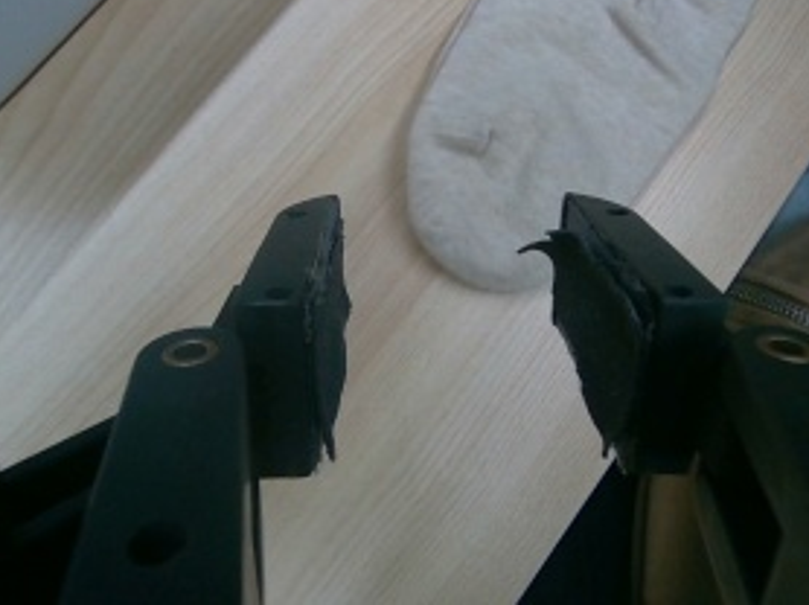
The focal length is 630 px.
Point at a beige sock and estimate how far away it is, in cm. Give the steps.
Pixel: (577, 71)
Opposite edges: (470, 9), (683, 129)
Size in the image = √((683 - 470)² + (129 - 9)²) = 244 px
Physical size ≈ 8.6 cm
Distance = focal length × physical size / size in the image = 630 × 8.6 / 244 = 22.2 cm
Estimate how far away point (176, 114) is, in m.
0.198
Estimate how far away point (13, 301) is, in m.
0.186
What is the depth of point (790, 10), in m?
0.234
